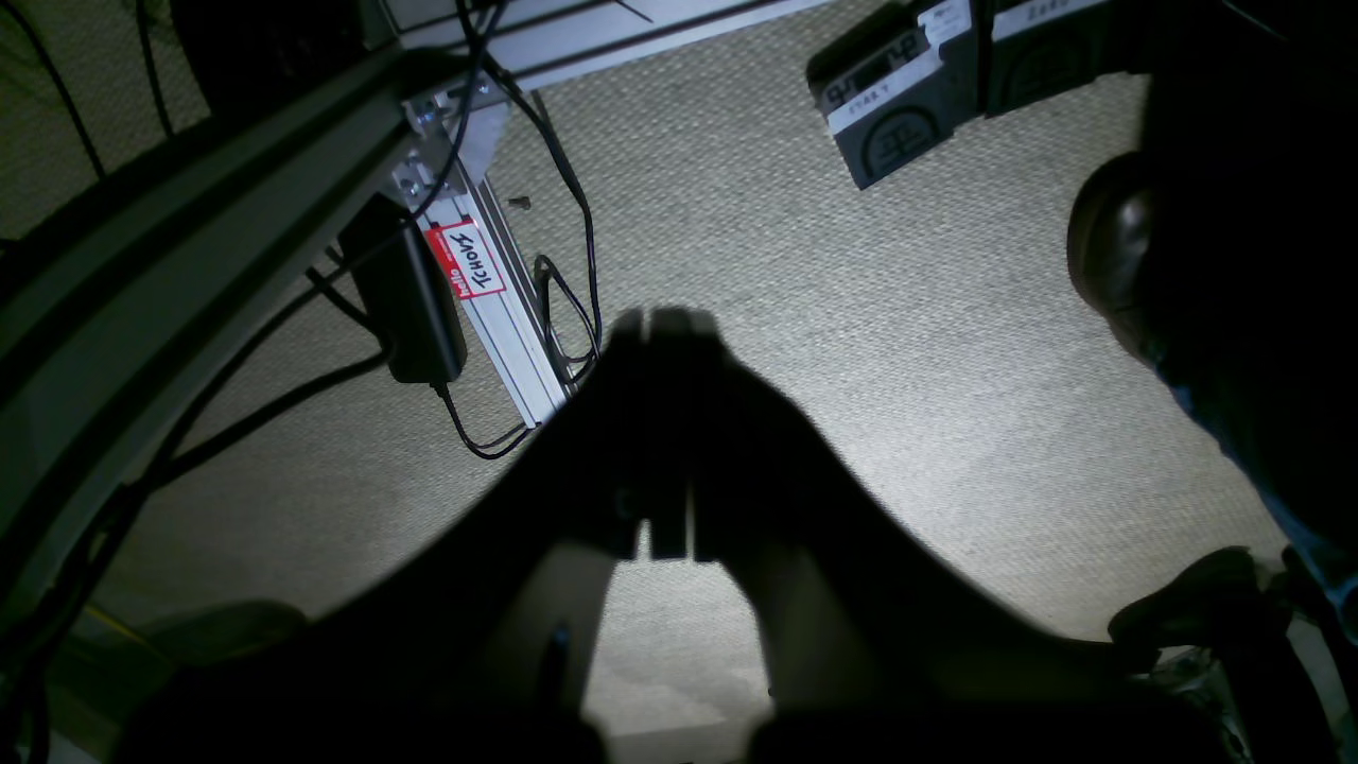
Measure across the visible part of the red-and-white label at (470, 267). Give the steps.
Actual span: about 7.1 cm
Edge pixels: (449, 226), (484, 294)
Span in pixels = sqrt((484 - 449)^2 + (294 - 226)^2) = 76 px
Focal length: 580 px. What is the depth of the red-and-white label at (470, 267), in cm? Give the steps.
Depth = focal length * actual span / span in pixels = 580 * 7.1 / 76 = 54.2 cm
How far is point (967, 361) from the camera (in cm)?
75.5
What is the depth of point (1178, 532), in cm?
103.3
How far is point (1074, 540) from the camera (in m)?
1.024
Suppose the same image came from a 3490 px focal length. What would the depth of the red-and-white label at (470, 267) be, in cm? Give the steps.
Depth = focal length * actual span / span in pixels = 3490 * 7.1 / 76 = 326.0 cm
